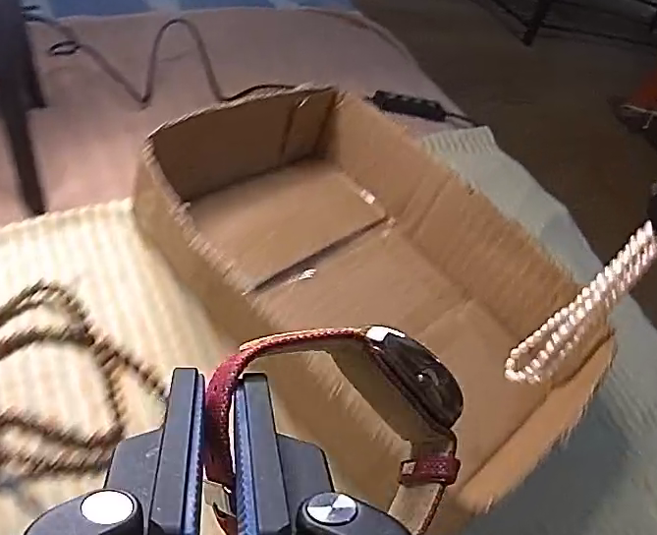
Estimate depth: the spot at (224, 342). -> 31.8 centimeters
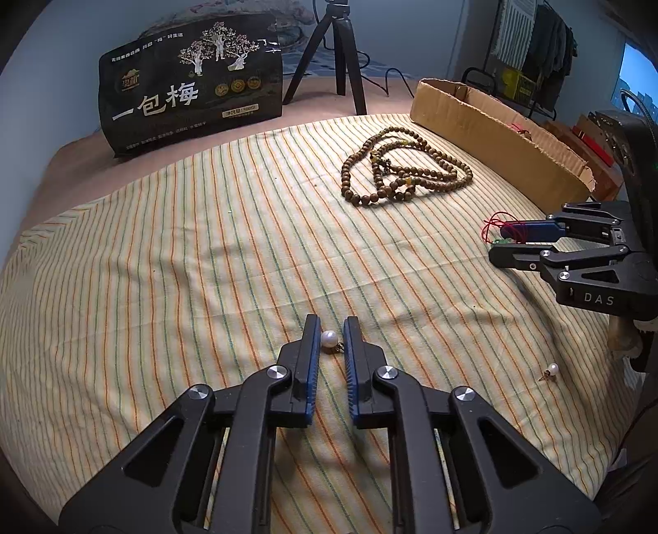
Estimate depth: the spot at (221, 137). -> 24.4 centimeters
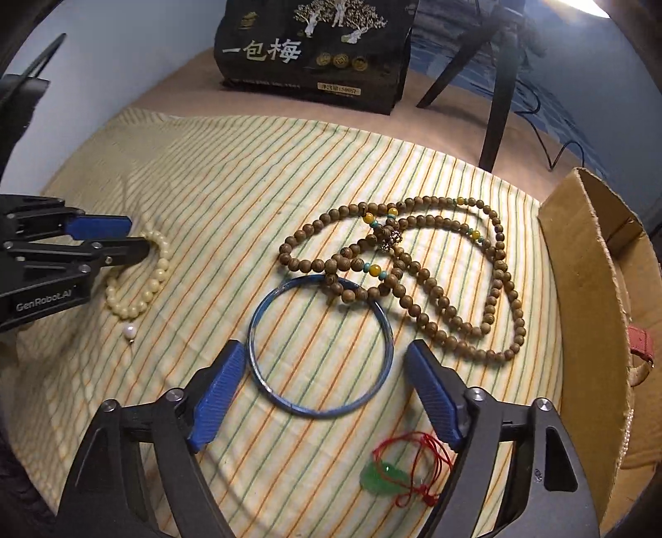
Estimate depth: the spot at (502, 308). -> 12.5 centimeters
